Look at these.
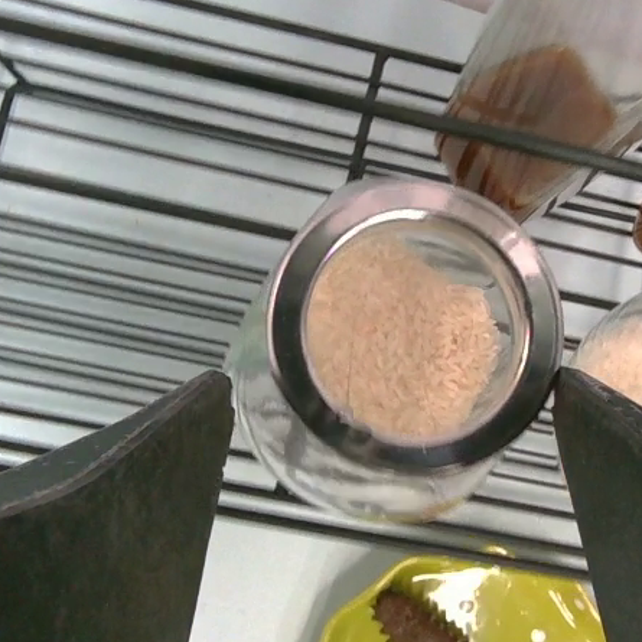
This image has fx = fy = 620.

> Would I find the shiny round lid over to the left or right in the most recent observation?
right
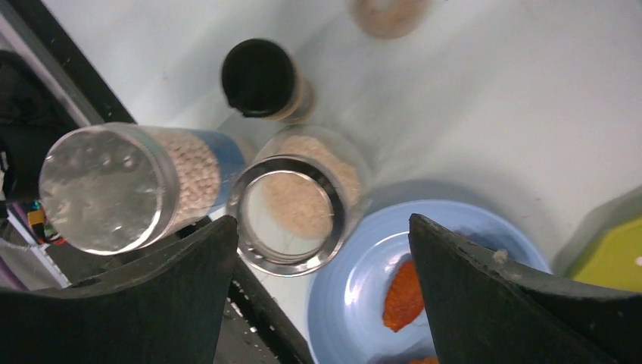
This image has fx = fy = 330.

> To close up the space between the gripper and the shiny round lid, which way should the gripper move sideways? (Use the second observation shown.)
left
